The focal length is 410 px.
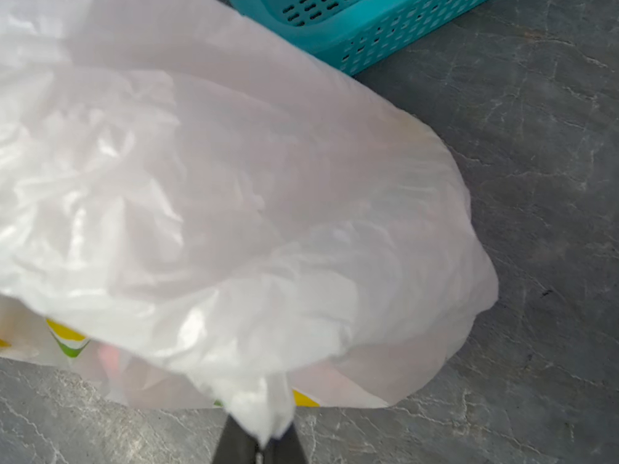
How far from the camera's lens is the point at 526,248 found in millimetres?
273

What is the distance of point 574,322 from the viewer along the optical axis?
10.36 inches

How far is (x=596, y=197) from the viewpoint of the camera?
0.277 m

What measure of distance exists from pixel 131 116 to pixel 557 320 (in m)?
0.268

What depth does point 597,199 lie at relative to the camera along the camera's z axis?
27.7cm

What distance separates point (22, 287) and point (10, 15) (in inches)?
1.82

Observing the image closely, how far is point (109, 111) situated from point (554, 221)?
0.279 meters

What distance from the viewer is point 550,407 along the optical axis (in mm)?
255

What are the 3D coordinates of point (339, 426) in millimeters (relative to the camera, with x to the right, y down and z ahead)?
(15, 103, 257)

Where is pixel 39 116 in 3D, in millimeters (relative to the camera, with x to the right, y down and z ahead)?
(-44, -18, 61)

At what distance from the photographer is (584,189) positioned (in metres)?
0.279

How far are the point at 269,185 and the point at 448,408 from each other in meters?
0.223

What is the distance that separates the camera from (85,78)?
0.064 meters

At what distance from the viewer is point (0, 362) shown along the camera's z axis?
27.3 cm

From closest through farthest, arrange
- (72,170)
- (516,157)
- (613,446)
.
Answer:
(72,170), (613,446), (516,157)

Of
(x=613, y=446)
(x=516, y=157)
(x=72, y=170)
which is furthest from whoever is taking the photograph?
(x=516, y=157)

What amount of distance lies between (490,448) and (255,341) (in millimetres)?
229

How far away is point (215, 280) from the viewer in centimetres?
6.6

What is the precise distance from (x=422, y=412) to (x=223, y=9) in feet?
0.757

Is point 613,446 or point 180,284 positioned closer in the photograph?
point 180,284

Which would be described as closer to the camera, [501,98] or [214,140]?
[214,140]

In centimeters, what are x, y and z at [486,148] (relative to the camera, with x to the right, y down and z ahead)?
(11.5, -5.4, 28.8)

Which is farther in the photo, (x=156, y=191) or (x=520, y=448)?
(x=520, y=448)
